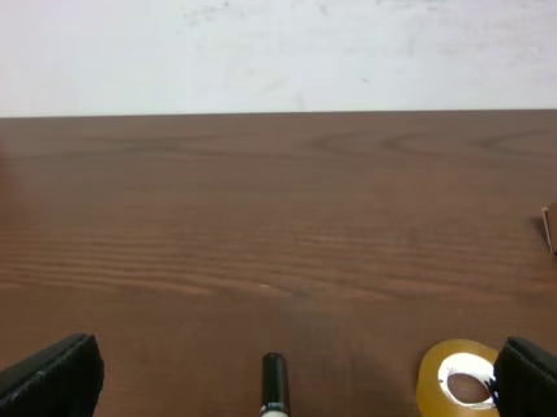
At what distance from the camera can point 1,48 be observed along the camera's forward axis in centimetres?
62.1

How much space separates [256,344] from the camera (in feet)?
0.936

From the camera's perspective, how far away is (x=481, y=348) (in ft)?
0.807

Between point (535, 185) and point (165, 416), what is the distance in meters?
0.390

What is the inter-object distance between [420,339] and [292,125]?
0.363 metres

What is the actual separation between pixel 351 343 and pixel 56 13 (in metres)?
0.579

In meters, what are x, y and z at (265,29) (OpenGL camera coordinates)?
(-0.016, 0.232, -0.548)

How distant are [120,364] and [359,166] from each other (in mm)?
309

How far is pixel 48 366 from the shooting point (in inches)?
3.17

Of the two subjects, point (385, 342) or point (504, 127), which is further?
point (504, 127)

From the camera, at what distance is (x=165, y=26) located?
1.860 feet

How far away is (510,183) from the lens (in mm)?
418

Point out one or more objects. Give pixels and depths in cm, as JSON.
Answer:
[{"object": "black-capped marker", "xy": [274, 398], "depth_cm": 23.7}]

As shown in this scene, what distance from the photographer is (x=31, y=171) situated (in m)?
0.522

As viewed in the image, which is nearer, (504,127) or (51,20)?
(504,127)

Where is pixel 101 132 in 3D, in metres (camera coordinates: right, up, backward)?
(-0.249, 0.108, -0.606)

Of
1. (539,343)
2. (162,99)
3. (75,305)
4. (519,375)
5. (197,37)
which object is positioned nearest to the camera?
(519,375)

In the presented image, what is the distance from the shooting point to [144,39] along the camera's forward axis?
1.905 feet
